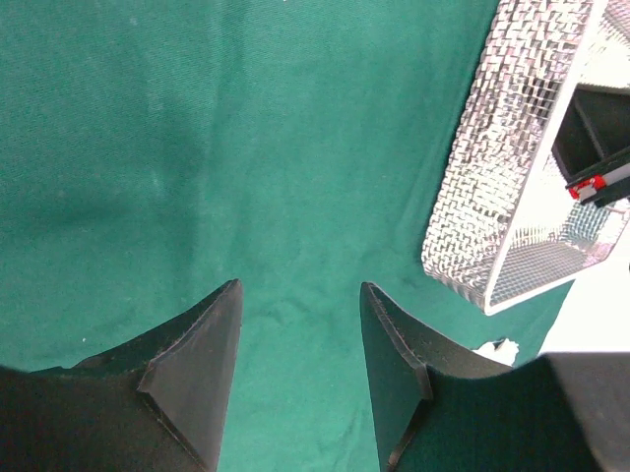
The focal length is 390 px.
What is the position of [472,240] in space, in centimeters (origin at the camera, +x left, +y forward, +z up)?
(-11.0, 27.6, 0.0)

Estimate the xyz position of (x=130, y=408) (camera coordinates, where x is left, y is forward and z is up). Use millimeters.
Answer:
(30, 61, -27)

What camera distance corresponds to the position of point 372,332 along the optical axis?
113mm

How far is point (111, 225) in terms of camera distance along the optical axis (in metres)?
0.16

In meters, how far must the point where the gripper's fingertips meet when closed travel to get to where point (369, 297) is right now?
0.03

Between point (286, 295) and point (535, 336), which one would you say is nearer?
point (286, 295)

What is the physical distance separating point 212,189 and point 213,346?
3.68 inches

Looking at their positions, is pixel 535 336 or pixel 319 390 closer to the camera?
pixel 319 390

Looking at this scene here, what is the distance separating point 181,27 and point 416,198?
195 mm

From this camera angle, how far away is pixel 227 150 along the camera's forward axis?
0.585 feet

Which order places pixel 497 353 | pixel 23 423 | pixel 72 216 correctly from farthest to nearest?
pixel 497 353
pixel 72 216
pixel 23 423

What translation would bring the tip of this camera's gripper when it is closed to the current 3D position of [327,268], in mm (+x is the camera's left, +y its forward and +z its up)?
(-13, 107, 0)

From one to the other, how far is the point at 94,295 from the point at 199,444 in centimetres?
10.3

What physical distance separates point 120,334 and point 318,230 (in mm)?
120

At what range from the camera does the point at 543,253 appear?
17.72 inches

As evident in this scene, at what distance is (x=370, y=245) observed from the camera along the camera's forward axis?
275 mm

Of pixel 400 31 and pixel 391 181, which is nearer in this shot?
pixel 400 31

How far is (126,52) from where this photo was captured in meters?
0.14

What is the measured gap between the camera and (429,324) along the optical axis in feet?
1.29

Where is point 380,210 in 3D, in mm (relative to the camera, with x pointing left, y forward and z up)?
(-43, 265, 21)

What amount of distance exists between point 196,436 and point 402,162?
0.21m

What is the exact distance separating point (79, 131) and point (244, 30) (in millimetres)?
77

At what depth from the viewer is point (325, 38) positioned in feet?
0.61

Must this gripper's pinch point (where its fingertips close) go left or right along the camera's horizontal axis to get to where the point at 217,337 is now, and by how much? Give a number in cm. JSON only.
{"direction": "left", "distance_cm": 2.2}

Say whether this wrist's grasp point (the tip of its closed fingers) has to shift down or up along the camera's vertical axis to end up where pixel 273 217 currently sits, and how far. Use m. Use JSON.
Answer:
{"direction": "up", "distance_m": 0.031}

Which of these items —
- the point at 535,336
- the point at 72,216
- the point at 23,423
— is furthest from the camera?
the point at 535,336

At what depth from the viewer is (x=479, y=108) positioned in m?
0.27
